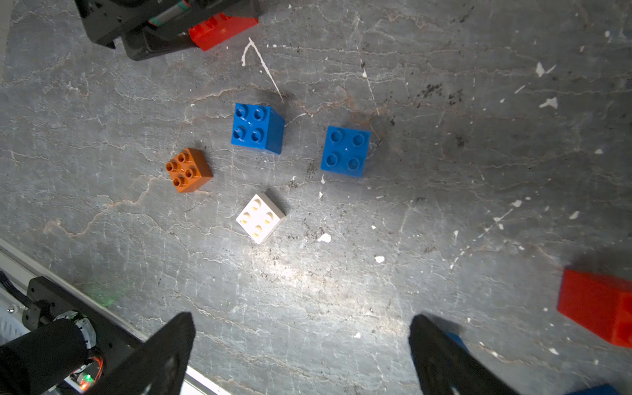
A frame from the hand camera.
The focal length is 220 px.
**Are you pointing at the white square brick located at x=260, y=218 closely enough that the miss is under 3.3 cm?
A) No B) Yes**
A

**Sighting down the gripper, is the blue lego brick located at x=257, y=122 within 3.3 cm of that line?
A) No B) Yes**
A

**How far ahead, along the approach direction, is the white square brick located at x=260, y=218 from the gripper fingers?
A) 15.5 cm B) 11.0 cm C) 7.8 cm D) 21.9 cm**
B

**Forward distance along the tool axis, fingertips to the blue lego brick located at x=257, y=122?
A) 22.1 cm B) 6.7 cm C) 12.2 cm D) 3.7 cm**
C

